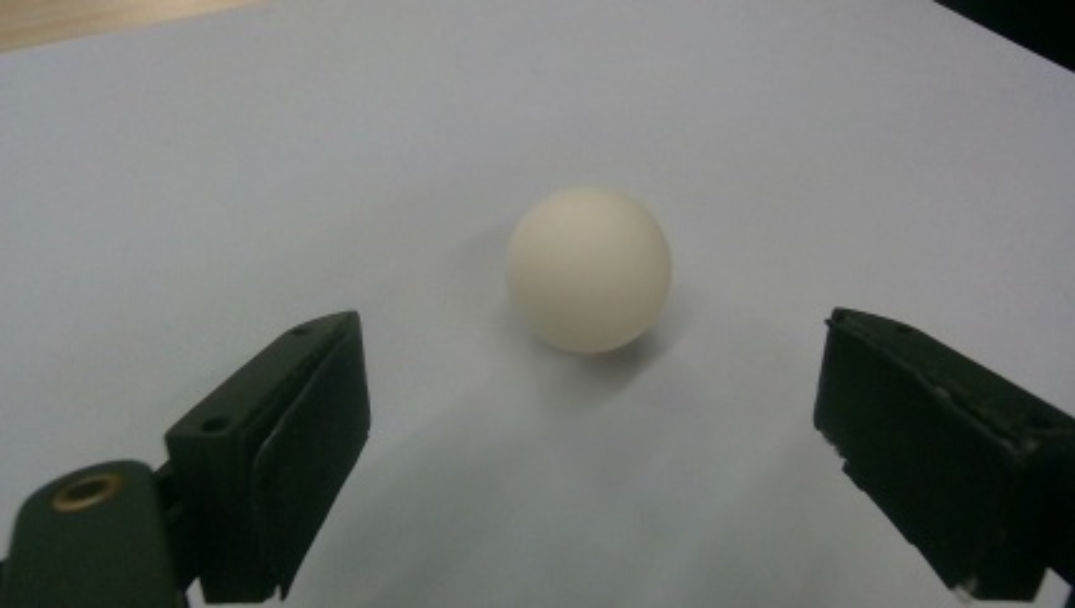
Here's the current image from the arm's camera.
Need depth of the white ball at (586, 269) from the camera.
11.7 centimetres
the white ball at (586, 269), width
3.7 centimetres
